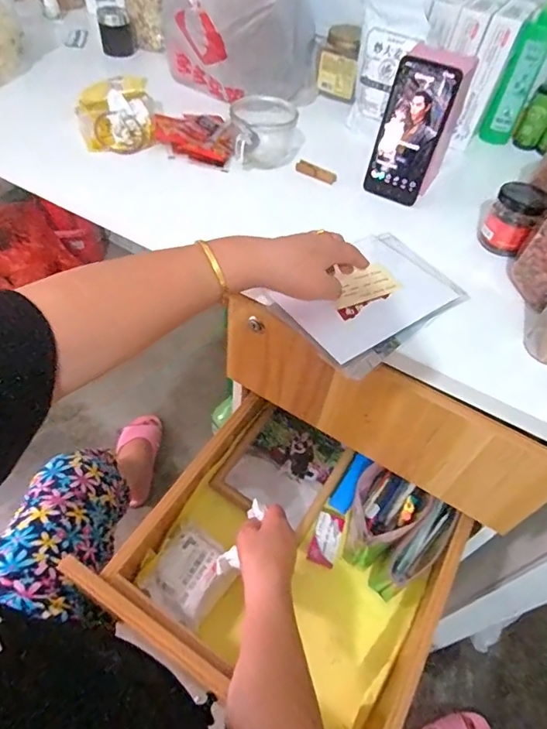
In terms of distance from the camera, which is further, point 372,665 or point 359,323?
point 372,665

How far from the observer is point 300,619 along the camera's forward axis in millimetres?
588

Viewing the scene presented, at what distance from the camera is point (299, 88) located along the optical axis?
0.791m

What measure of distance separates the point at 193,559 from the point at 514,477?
387 millimetres

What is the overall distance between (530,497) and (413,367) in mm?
179

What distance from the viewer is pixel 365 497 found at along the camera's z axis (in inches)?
25.39

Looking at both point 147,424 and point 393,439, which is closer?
point 393,439

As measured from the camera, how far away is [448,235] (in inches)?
24.63

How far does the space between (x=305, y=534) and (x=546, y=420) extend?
1.169 ft

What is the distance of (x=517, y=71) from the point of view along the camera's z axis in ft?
2.369

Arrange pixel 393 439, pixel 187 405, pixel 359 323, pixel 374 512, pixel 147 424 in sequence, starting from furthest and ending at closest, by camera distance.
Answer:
1. pixel 187 405
2. pixel 147 424
3. pixel 374 512
4. pixel 393 439
5. pixel 359 323

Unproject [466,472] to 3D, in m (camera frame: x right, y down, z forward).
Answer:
(0.212, 0.118, 0.509)

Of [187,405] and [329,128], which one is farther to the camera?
[187,405]

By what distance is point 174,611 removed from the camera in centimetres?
55.1

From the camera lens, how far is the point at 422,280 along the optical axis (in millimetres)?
542

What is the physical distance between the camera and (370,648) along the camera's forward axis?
575 mm

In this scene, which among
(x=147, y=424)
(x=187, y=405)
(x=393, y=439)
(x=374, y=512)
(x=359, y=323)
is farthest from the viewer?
(x=187, y=405)

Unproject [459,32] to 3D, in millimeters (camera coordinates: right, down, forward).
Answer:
(265, -472, 661)

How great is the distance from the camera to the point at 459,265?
593 millimetres

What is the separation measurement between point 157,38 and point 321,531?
3.127 feet

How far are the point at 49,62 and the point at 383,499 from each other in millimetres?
981

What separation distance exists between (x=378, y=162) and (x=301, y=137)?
153 millimetres

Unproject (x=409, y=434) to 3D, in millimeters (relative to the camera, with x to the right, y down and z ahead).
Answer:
(152, 79, 522)
